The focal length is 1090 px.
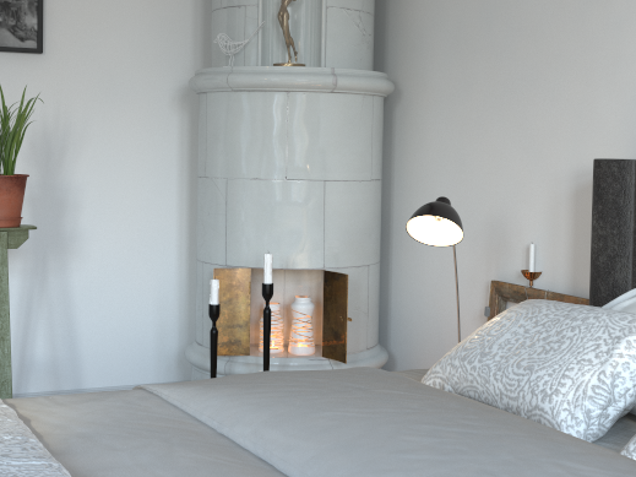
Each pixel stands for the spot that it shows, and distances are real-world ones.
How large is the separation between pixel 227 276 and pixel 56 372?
906mm

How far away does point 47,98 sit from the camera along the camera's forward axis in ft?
13.7

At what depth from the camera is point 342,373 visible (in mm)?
2347

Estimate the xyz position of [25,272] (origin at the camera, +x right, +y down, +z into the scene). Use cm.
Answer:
(-113, 13, 419)

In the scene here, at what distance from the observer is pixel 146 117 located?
435 cm

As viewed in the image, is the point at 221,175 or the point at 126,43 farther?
the point at 126,43

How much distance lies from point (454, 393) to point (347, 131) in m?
1.73

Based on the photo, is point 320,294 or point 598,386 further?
point 320,294

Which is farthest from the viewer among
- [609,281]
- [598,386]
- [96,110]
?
[96,110]

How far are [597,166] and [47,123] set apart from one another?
7.19ft

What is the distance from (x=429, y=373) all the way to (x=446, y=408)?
1.61ft

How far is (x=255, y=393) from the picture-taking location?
2.07m

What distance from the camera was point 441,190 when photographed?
13.1 ft

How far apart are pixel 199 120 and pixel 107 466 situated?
99.0 inches

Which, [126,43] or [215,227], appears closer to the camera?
[215,227]

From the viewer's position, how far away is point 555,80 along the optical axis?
338 centimetres

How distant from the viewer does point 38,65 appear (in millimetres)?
4147

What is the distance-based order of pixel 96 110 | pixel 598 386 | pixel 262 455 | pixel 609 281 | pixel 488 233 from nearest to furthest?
pixel 262 455 < pixel 598 386 < pixel 609 281 < pixel 488 233 < pixel 96 110

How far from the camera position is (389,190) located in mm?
4331

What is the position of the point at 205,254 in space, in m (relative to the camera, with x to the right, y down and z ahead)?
(-0.42, 0.06, 4.02)

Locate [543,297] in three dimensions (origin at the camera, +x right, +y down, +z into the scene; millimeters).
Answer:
(702, 182, 3404)

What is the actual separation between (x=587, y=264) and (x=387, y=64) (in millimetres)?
1407

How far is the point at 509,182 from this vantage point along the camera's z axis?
3.61m
